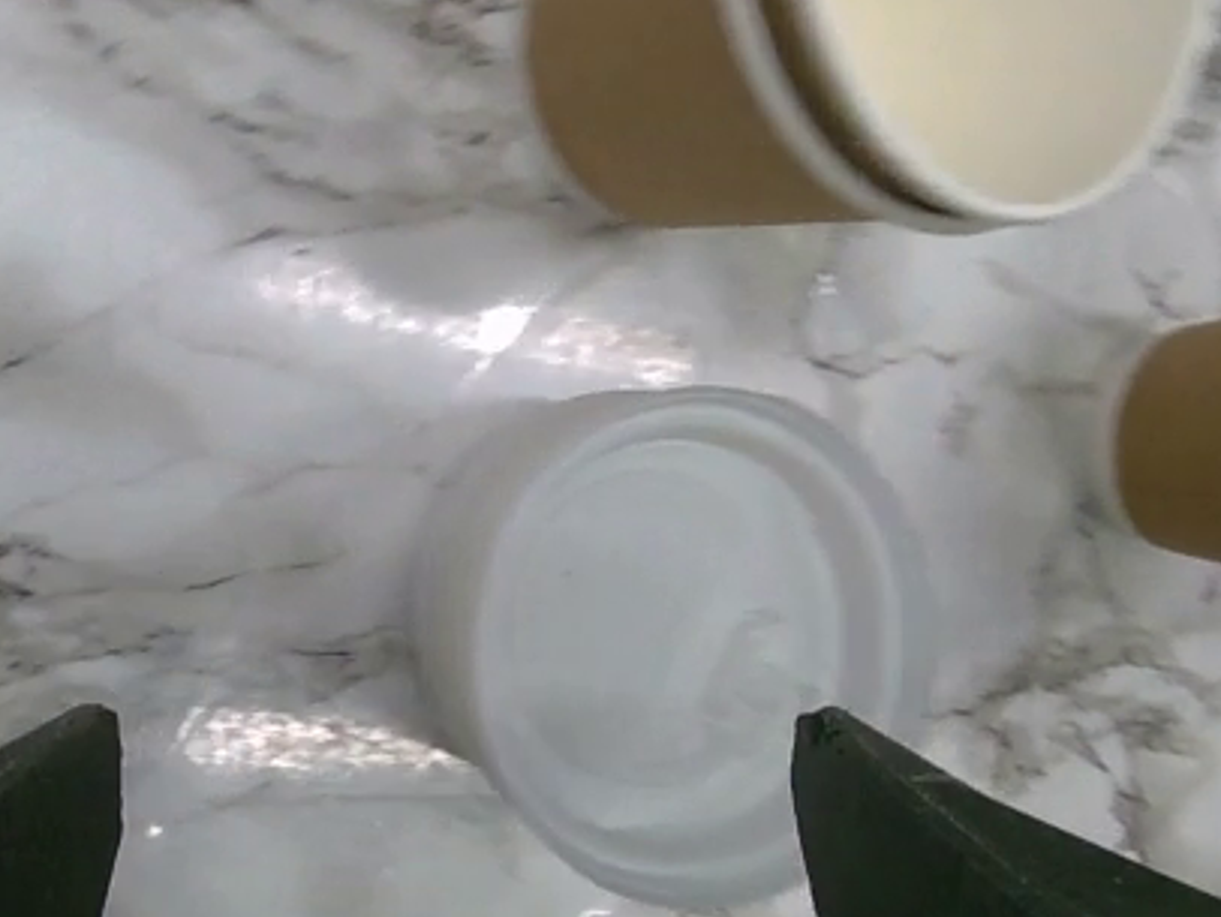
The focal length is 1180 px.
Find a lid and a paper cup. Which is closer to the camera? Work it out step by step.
Lid: at (663, 575), depth ~ 22.2 cm
Paper cup: at (996, 16), depth ~ 17.6 cm
Comparison: 17.6 < 22.2
Answer: paper cup
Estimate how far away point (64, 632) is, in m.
0.220
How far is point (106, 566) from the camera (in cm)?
22.2
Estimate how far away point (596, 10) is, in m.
0.204
